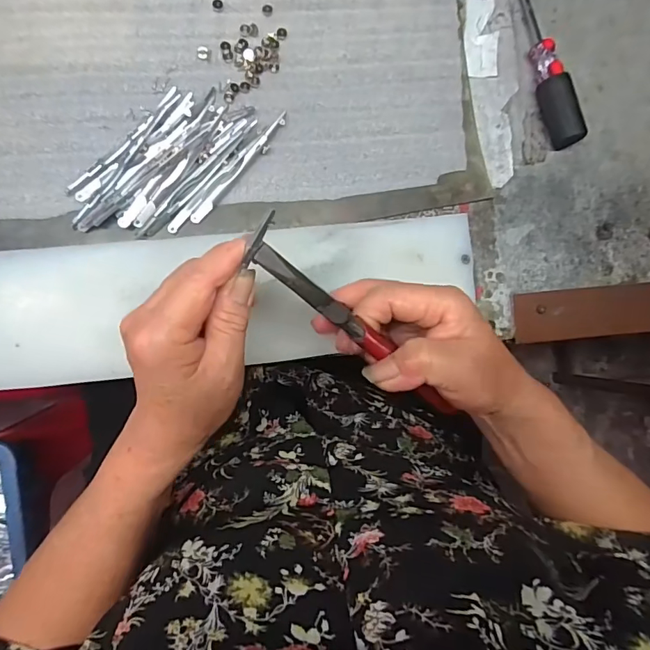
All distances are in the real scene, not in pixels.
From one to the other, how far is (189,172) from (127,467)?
0.198m

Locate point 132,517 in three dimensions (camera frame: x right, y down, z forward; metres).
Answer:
(-0.107, 0.107, 0.248)

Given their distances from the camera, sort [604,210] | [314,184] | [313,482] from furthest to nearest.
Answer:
[604,210]
[314,184]
[313,482]

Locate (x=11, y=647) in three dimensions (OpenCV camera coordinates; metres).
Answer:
(-0.172, 0.177, 0.243)

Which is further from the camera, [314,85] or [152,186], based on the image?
[314,85]

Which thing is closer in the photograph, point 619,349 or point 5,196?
point 5,196

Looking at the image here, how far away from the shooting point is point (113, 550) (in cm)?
24.9

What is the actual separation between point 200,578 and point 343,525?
0.081 metres

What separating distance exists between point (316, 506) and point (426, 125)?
0.286 meters

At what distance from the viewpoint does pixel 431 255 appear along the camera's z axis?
1.134 feet

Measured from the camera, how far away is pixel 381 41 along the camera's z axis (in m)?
0.351

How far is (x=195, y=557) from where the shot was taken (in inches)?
10.00

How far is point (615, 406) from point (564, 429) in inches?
40.44

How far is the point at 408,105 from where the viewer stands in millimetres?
352

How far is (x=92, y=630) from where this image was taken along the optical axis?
251 mm

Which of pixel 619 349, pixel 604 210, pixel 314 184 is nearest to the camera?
pixel 314 184

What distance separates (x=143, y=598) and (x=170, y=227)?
0.754ft

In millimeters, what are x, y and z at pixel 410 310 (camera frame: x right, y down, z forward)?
(46, -8, 252)

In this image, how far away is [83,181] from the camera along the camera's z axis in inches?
12.03

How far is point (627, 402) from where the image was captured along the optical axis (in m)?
1.143

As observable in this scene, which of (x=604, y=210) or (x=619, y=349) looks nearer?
(x=604, y=210)

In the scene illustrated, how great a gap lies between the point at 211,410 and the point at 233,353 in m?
0.031

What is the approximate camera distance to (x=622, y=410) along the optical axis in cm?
114.1
